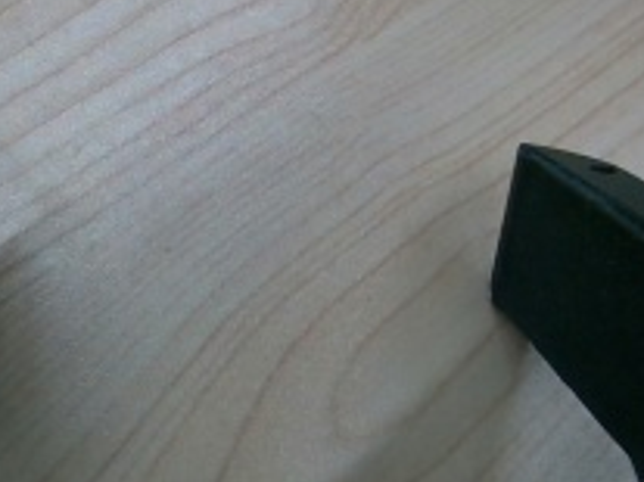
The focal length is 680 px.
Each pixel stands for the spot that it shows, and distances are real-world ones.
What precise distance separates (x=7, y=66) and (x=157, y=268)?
0.05 meters

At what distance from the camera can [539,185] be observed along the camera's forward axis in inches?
3.45

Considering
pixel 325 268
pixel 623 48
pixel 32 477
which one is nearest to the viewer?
pixel 32 477

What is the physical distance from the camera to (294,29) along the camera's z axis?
126 mm

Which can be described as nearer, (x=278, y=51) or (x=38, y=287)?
(x=38, y=287)

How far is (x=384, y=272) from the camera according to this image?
112mm

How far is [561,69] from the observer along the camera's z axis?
0.13 metres

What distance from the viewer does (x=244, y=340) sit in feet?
0.34

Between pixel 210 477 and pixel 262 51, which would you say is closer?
pixel 210 477

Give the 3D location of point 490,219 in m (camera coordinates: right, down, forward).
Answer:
(0.027, -0.004, 0.119)

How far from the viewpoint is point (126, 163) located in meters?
0.11

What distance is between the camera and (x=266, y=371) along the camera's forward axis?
0.10m

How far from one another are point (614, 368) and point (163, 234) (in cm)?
6.4

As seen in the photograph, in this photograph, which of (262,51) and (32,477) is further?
(262,51)

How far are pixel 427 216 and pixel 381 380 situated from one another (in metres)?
0.03

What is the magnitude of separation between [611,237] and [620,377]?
14 mm

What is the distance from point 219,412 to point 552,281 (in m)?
0.05

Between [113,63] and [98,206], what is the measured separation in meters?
0.03

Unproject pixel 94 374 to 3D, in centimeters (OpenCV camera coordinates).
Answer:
(-3.4, 2.0, 9.7)

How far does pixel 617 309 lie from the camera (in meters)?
0.08

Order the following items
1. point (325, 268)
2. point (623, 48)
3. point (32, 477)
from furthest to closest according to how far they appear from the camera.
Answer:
point (623, 48)
point (325, 268)
point (32, 477)

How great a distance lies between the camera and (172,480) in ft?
0.31

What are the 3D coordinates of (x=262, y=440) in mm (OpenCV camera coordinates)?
(-9, 29, 99)
